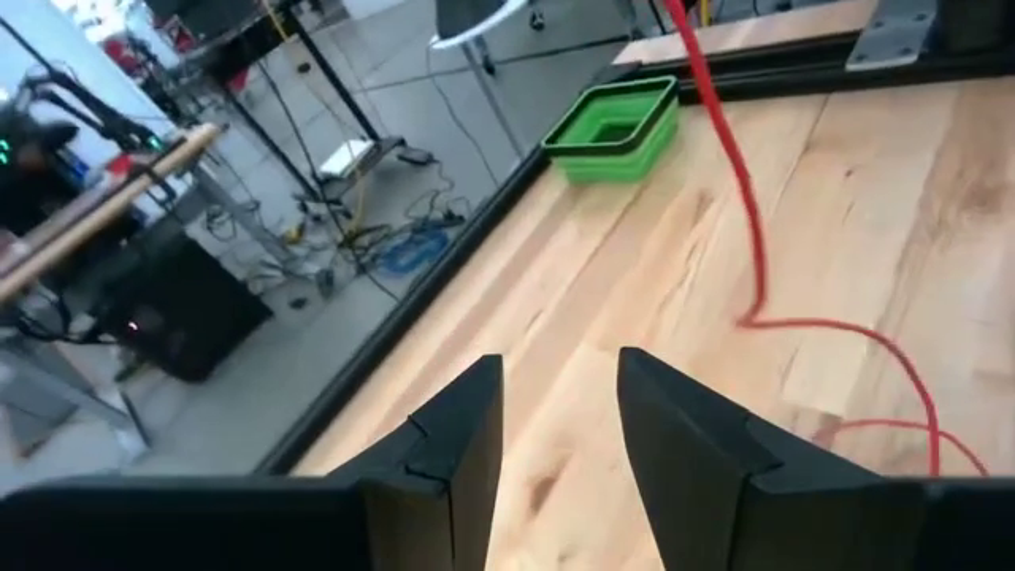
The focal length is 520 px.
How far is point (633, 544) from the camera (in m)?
0.278
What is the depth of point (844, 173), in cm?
39.1
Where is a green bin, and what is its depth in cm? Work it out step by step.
Location: (614, 121)
Opposite edges: (554, 129), (676, 129)
Apparent size = 676 - 554 = 122 px
Actual size ≈ 12.8 cm
Depth = focal length × actual size / apparent size = 520 × 12.8 / 122 = 54.6 cm
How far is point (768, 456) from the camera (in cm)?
6.4
